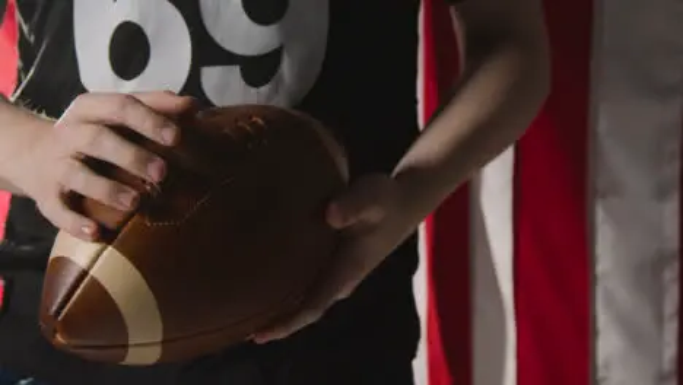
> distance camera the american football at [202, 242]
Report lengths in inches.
55.6 in.
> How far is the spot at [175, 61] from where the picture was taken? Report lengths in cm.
162.7 cm.
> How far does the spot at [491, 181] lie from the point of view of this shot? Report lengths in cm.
204.7 cm.
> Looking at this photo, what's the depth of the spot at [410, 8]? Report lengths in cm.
171.2 cm.
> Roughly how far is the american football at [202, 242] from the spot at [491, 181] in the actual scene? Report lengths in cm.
68.6 cm.
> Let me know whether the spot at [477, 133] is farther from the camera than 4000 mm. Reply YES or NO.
NO.
